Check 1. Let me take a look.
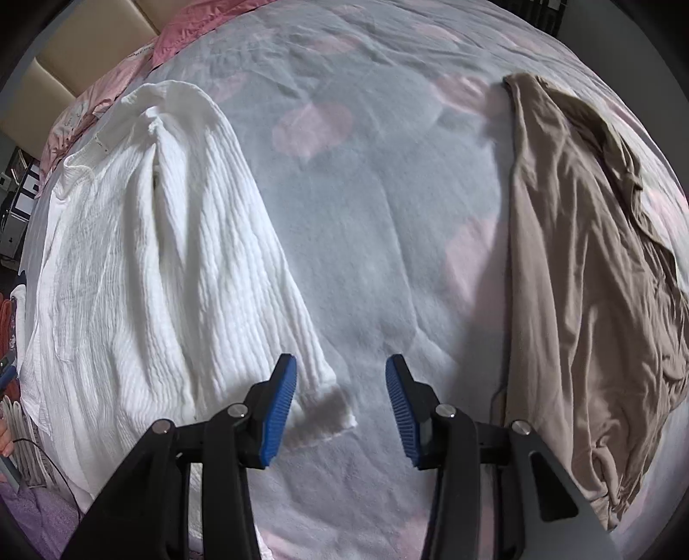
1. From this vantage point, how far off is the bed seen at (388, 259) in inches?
6.8
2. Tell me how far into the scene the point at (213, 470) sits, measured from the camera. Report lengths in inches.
2.0
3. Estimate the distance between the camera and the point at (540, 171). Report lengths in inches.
5.7
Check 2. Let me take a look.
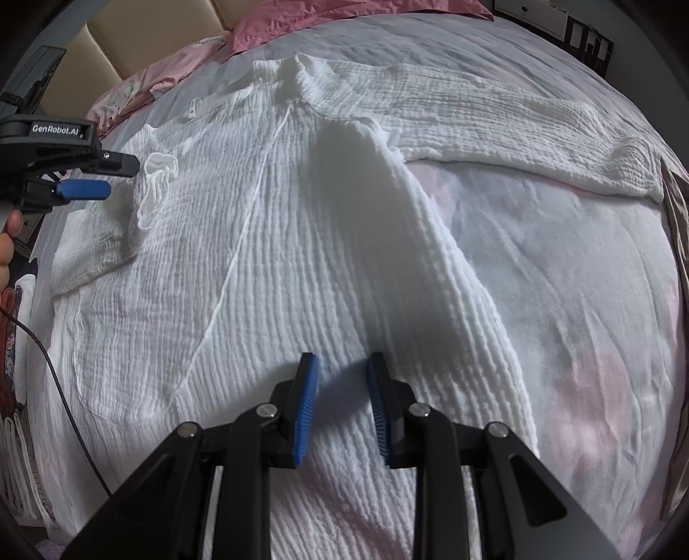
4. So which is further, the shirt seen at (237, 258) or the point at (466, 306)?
shirt seen at (237, 258)
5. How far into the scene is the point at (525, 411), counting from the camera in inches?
3.6
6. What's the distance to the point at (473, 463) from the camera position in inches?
2.5
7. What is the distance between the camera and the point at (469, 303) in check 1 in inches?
6.0
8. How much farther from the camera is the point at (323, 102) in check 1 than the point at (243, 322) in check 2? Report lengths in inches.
2.5
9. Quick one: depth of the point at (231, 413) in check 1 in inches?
3.0
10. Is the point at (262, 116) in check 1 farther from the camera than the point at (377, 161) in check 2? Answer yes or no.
Yes.
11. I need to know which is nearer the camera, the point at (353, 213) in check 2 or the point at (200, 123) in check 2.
point at (353, 213) in check 2
